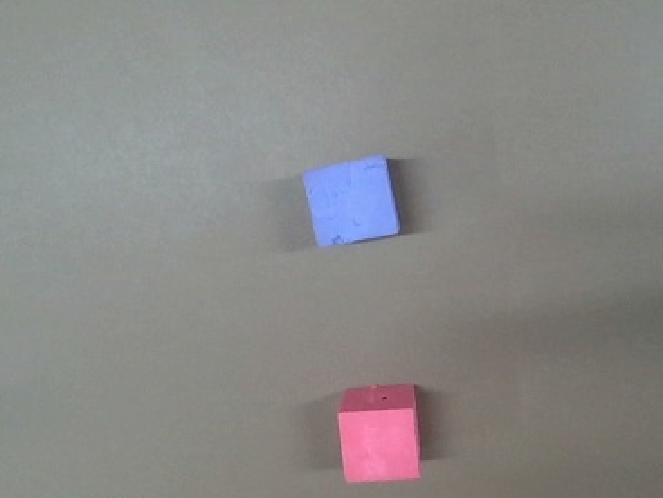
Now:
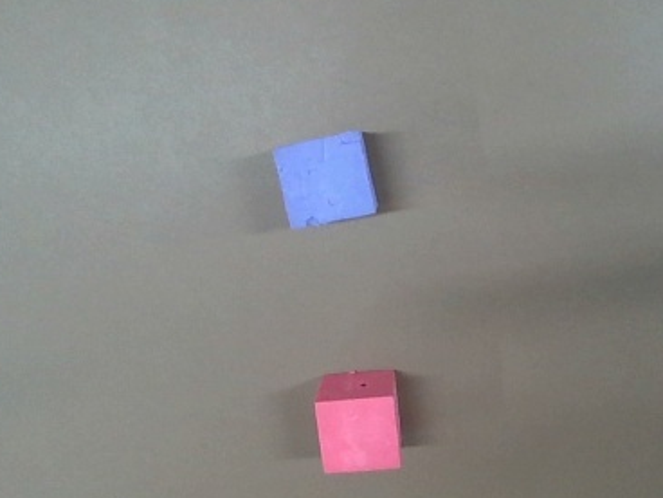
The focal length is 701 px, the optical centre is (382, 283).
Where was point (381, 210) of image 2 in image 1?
[403, 231]
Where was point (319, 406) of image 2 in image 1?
[342, 417]
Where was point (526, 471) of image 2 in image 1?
[541, 486]
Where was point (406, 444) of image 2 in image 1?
[425, 457]
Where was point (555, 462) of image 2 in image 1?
[570, 478]
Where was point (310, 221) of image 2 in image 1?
[336, 240]
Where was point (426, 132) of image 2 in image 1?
[446, 158]
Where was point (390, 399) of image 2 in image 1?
[409, 411]
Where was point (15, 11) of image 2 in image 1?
[66, 44]
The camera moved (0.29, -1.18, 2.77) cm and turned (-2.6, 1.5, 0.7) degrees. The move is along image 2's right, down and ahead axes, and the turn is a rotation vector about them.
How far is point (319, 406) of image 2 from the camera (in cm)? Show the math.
Same point in image 1: (342, 417)
Lens distortion: small
Corrected for the turn = (342, 417) rotated by (2.6, -1.5, -0.7) degrees = (325, 385)
Shift in y = 385 - 406 = -21 px
Pixels from centre = 385 - 283 = 102 px
Depth = (focal length × move down - pixels from centre × move ahead) / shift = (701 × (-1.18) - 102 × 2.77) / (-21) = (-827.18 - 282.54) / (-21) = -1109.72 / (-21) = 52.8 cm
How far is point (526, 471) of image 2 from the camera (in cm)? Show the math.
Same point in image 1: (541, 486)
Lens distortion: small
Corrected for the turn = (541, 486) rotated by (2.6, -1.5, -0.7) degrees = (522, 449)
Shift in y = 449 - 471 = -22 px
Pixels from centre = 449 - 283 = 166 px
Depth = (focal length × move down - pixels from centre × move ahead) / shift = (701 × (-1.18) - 166 × 2.77) / (-22) = (-827.18 - 459.82) / (-22) = -1287 / (-22) = 58.5 cm
